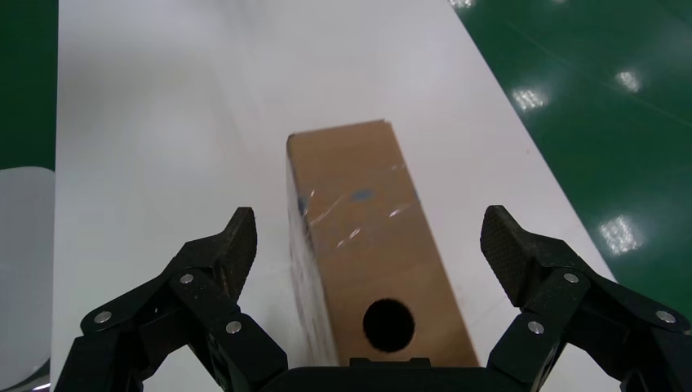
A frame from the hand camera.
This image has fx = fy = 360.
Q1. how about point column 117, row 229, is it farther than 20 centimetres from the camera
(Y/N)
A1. Y.

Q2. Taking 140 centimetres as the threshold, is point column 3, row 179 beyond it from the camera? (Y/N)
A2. N.

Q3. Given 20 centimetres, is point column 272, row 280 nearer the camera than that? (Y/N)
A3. N.

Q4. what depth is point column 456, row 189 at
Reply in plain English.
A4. That's 41.7 centimetres.

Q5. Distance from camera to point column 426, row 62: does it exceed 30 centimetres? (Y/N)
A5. Y.

